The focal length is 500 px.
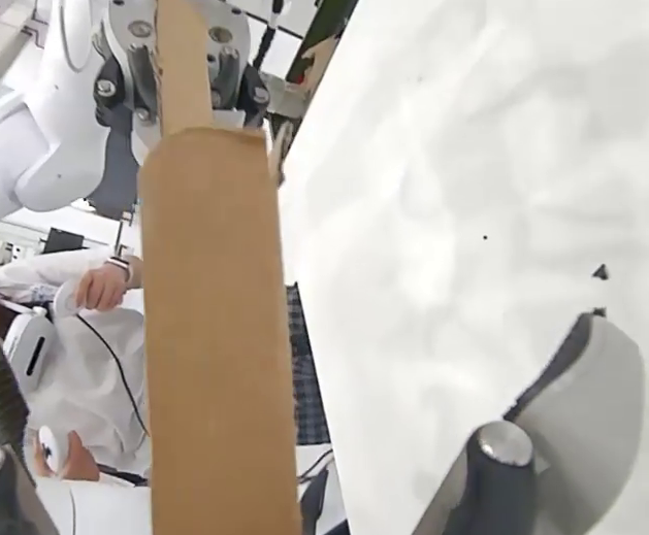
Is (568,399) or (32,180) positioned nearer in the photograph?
(568,399)

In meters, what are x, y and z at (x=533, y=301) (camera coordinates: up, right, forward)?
(-0.020, 0.114, 0.286)

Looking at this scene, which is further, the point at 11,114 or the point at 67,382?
the point at 67,382

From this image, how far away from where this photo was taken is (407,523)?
330mm

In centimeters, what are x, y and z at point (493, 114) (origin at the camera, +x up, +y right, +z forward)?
(10.2, 11.1, 35.3)

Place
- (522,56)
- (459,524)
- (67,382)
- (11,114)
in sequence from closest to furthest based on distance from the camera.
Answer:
1. (459,524)
2. (522,56)
3. (11,114)
4. (67,382)

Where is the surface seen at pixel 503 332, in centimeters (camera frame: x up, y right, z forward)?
(-3.9, 10.2, 29.9)

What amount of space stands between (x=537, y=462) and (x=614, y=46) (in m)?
0.273

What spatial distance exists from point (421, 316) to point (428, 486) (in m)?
0.117

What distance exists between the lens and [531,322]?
0.929 ft

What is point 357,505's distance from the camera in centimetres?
38.6

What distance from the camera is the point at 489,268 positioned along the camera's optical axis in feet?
1.056

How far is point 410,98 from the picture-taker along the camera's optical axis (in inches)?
17.81

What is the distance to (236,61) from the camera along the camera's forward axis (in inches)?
9.41

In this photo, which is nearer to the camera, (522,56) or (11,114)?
(522,56)

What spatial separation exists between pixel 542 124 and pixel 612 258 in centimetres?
10.2

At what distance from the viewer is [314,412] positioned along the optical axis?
31.57 inches

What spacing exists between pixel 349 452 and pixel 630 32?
34.3 centimetres

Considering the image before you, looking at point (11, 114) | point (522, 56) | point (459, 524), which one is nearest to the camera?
point (459, 524)

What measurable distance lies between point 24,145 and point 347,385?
39.3 cm

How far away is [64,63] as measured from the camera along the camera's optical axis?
386mm

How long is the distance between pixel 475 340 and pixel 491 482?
25.1 cm

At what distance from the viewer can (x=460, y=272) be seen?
1.134 feet
